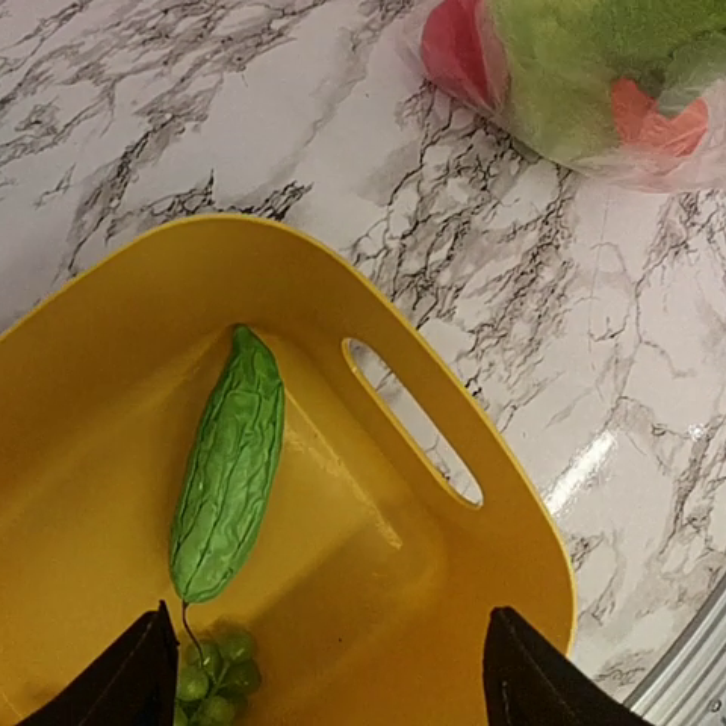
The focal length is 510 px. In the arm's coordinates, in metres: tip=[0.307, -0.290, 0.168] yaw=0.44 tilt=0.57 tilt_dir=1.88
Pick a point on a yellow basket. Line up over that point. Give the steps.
Yellow basket: pixel (0, 540)
Spot straight below the gripper: (304, 520)
Gap right in the image: about -0.171 m
Gap up in the image: about -0.017 m
Image right, in the arm's axes = (cos(yaw), sin(yaw)) = (cos(0.44), sin(0.44)) = (0.905, 0.426)
Image up, in the arm's axes = (-sin(yaw), cos(yaw)) = (-0.426, 0.905)
Move = gap right * image right + gap up * image up = -0.171 * (0.905, 0.426) + (-0.017) * (-0.426, 0.905) = (-0.148, -0.088) m
New position = tip + move = (0.307, -0.290) + (-0.148, -0.088) = (0.159, -0.378) m
Distance to move = sqrt((-0.148)^2 + (-0.088)^2) = 0.172 m
Lined up before moving (within 0.02 m)? 0.172 >= 0.02, so no
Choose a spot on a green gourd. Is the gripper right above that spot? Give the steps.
Green gourd: pixel (235, 454)
Spot straight below the gripper: (304, 520)
Gap right in the image: about -0.031 m
Gap up in the image: about 0.036 m
Image right, in the arm's axes = (cos(yaw), sin(yaw)) = (cos(0.44), sin(0.44)) = (0.905, 0.426)
Image up, in the arm's axes = (-sin(yaw), cos(yaw)) = (-0.426, 0.905)
Move = gap right * image right + gap up * image up = -0.031 * (0.905, 0.426) + 0.036 * (-0.426, 0.905) = (-0.043, 0.019) m
New position = tip + move = (0.307, -0.290) + (-0.043, 0.019) = (0.264, -0.271) m
Distance to move = sqrt((-0.043)^2 + 0.019^2) = 0.047 m
Lined up (within 0.02 m)? 0.047 >= 0.02, so no
